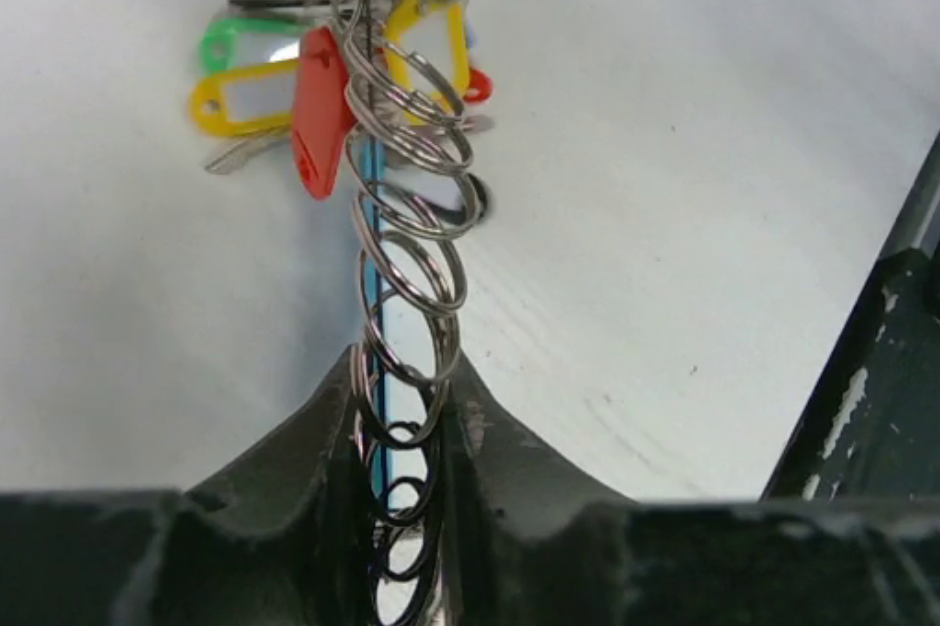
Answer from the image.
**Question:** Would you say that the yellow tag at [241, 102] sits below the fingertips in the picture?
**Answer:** No

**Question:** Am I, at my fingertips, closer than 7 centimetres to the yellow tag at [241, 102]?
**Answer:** No

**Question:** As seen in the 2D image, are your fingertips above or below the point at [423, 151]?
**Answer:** Below

